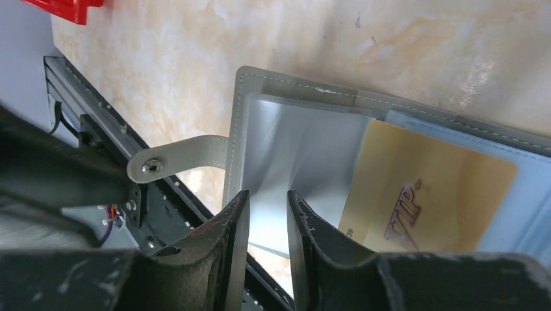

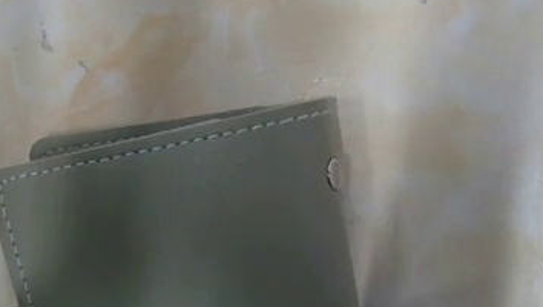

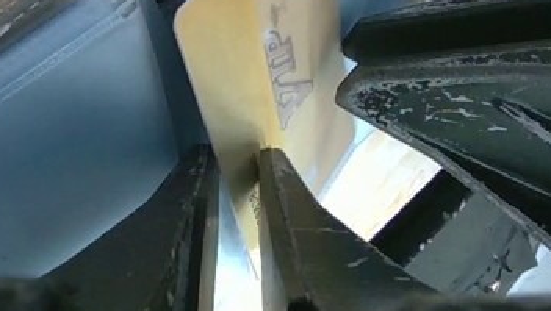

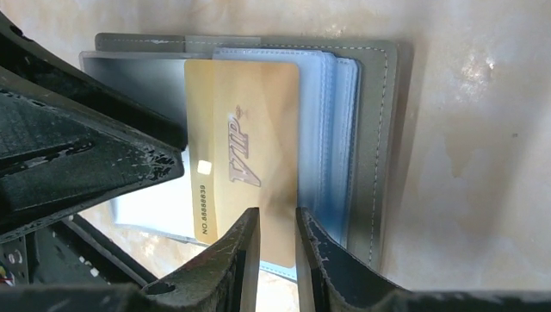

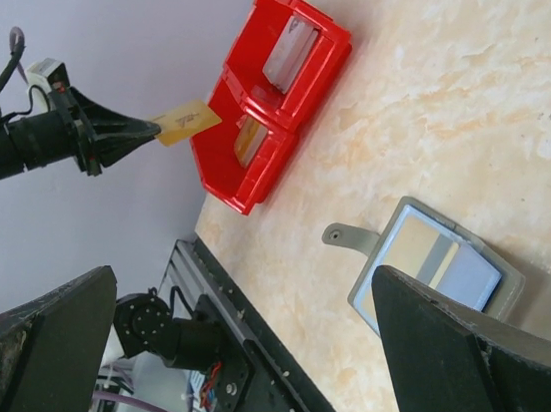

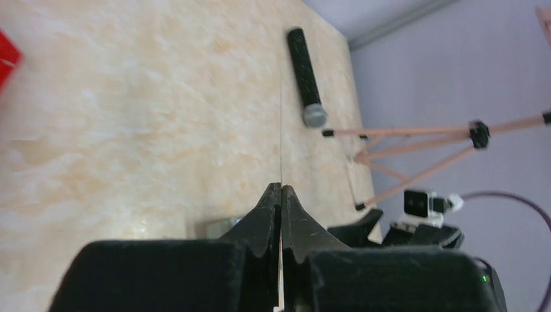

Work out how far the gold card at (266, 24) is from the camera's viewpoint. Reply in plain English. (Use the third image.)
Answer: The depth of the gold card at (266, 24) is 5.4 inches.
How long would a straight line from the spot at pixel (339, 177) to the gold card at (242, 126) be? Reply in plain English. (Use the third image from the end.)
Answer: distance from the spot at pixel (339, 177) to the gold card at (242, 126) is roughly 1.8 inches
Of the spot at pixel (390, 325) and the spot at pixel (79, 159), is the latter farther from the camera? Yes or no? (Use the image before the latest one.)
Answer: yes
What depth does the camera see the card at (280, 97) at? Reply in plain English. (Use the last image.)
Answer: In camera coordinates, the card at (280, 97) has a depth of 23.0 inches.
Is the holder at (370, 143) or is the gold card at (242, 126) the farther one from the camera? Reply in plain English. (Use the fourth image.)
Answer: Of the holder at (370, 143) and the gold card at (242, 126), the one sitting further away is the gold card.
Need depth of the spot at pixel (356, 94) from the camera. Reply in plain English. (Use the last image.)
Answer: The distance from the camera to the spot at pixel (356, 94) is 35.3 inches.
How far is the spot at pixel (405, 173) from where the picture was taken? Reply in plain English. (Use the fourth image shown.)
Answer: The image puts the spot at pixel (405, 173) at a depth of 5.1 inches.
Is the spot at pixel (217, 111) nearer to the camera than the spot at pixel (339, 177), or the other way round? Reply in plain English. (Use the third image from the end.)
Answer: When the spot at pixel (339, 177) and the spot at pixel (217, 111) are compared by distance to the camera, the closer is the spot at pixel (339, 177).
